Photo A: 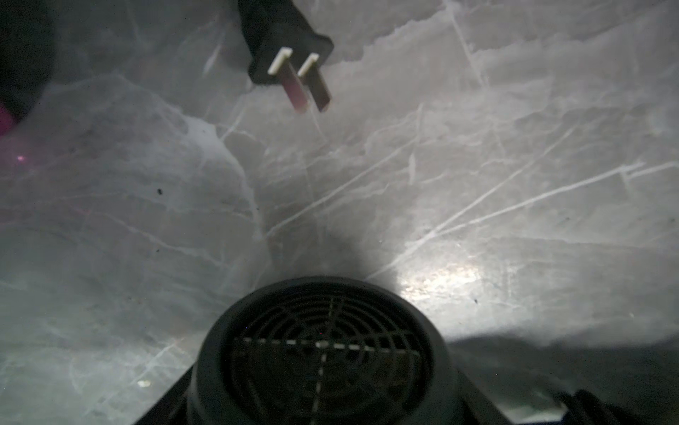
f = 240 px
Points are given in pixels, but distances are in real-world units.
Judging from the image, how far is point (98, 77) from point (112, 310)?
About 3.3 in

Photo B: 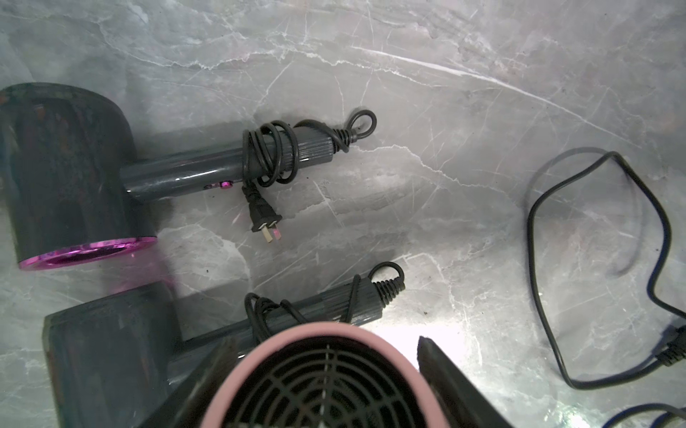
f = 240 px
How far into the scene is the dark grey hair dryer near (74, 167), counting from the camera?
About 6.3 in

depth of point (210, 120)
About 9.1 in

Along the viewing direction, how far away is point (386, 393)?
About 2.7 in

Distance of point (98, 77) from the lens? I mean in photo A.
About 3.1 in

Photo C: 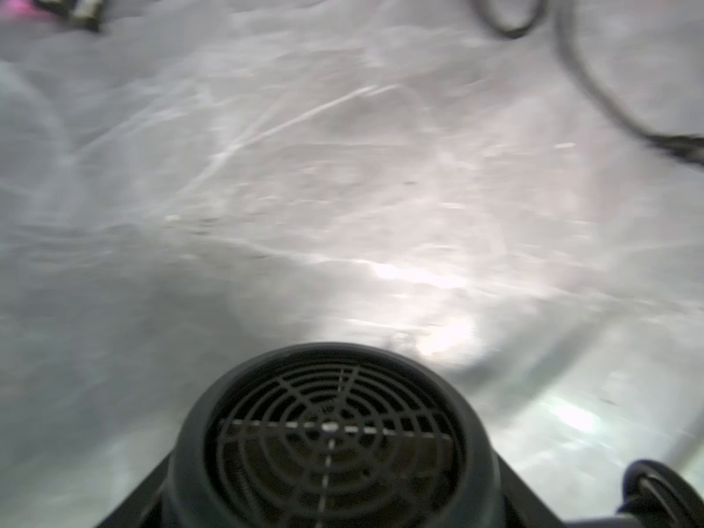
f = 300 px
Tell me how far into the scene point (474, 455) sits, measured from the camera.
About 2.7 in

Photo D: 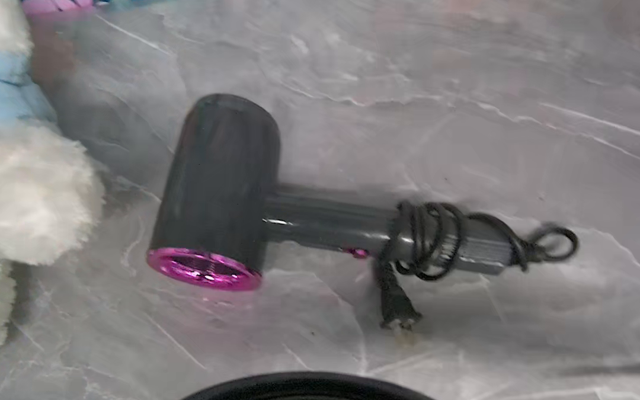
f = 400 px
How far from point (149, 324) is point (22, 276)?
About 4.5 in

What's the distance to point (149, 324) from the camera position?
About 11.3 in

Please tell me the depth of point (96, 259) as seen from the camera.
About 12.3 in

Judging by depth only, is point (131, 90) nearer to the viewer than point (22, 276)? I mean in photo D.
No

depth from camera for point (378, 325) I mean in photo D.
About 10.8 in

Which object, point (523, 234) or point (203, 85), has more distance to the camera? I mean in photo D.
Point (203, 85)

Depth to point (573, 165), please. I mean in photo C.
About 8.4 in

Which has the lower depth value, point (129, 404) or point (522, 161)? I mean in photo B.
Point (129, 404)

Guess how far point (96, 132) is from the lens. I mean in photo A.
About 3.2 in

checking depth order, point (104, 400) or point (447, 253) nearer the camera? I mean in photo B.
Point (104, 400)

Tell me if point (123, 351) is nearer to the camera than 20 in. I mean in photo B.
Yes

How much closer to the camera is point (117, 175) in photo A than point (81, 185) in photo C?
1.7 in

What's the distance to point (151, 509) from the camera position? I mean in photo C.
About 2.3 in

